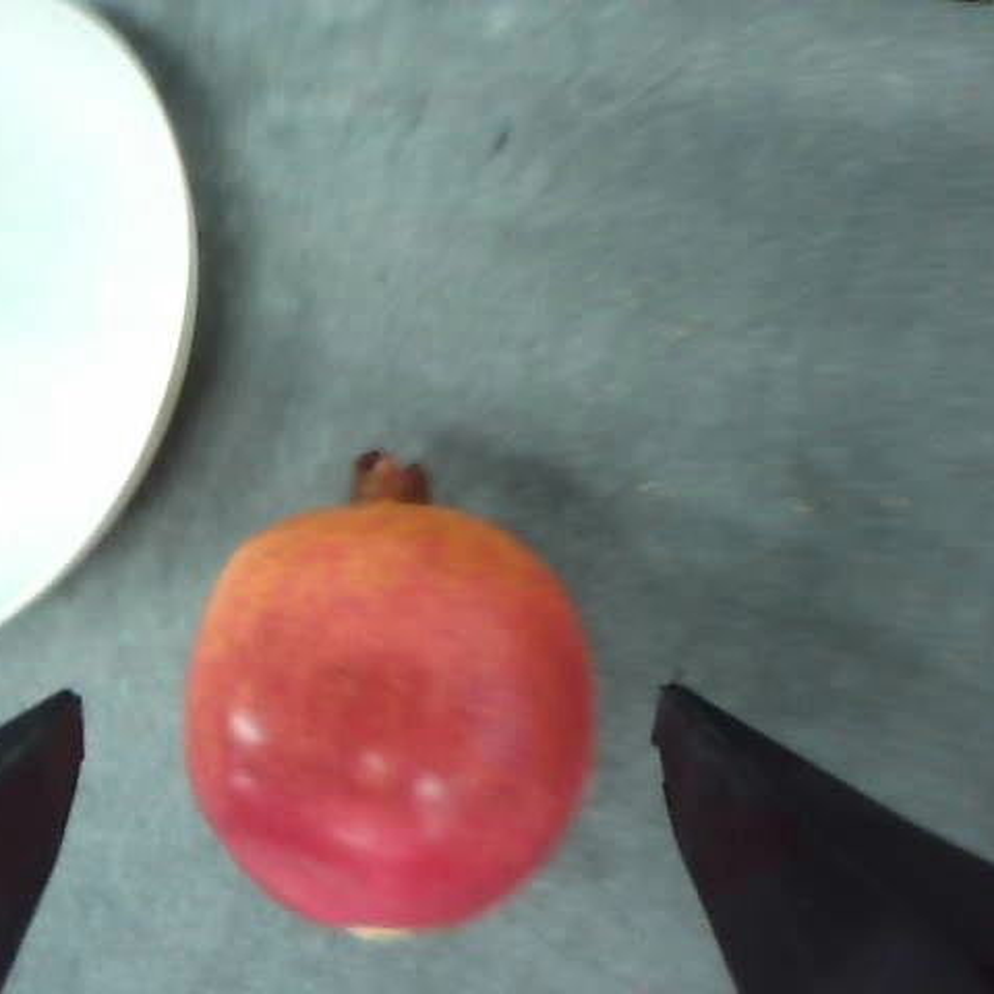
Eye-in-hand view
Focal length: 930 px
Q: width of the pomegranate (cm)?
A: 7.0 centimetres
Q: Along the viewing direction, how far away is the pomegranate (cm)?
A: 14.3 centimetres
